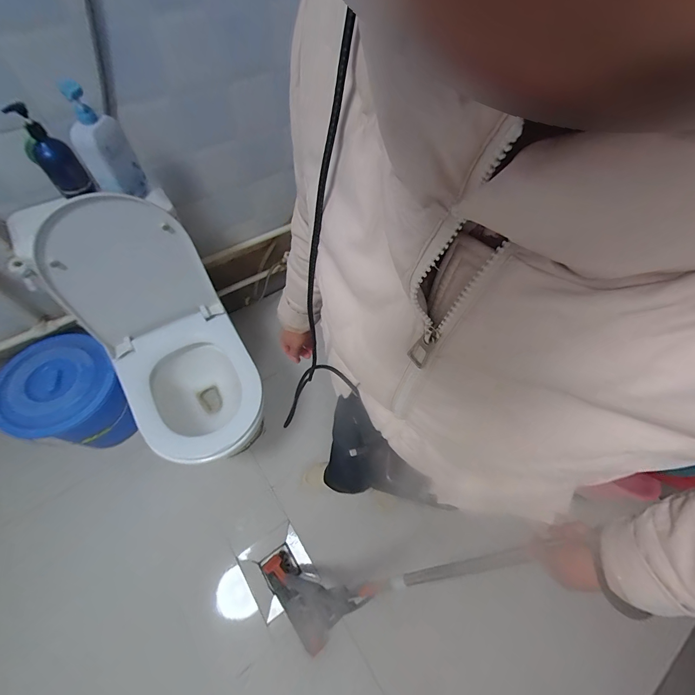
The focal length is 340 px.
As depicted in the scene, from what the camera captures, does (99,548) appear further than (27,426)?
Yes

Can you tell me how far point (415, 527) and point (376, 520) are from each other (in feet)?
0.43

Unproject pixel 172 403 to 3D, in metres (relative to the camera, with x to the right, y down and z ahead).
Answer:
(-0.564, 0.182, 1.082)

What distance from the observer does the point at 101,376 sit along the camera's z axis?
41.07 inches

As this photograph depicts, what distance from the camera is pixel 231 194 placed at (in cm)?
118.6

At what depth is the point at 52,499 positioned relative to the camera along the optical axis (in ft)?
3.87

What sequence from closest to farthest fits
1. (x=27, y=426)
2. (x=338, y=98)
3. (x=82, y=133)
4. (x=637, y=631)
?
(x=338, y=98), (x=82, y=133), (x=27, y=426), (x=637, y=631)

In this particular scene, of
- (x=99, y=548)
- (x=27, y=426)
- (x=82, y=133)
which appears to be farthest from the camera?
(x=99, y=548)

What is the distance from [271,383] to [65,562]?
949 millimetres

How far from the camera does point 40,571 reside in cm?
116.3

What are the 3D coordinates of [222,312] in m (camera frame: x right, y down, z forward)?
(-0.398, -0.111, 1.070)

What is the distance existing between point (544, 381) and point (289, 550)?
3.927 feet

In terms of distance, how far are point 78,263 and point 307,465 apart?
89.3cm

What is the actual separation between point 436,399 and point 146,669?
68.44 inches

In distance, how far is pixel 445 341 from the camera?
7.70 inches

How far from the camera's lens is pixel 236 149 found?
116.6 cm

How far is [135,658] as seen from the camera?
1.24 m

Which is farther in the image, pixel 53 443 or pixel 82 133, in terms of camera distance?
pixel 53 443

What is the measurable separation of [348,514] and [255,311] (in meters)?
0.92

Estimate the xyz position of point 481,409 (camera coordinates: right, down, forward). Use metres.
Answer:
(0.081, 0.037, 0.203)

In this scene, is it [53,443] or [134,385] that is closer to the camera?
[134,385]

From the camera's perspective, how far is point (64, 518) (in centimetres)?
121.2

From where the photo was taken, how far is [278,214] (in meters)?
1.39
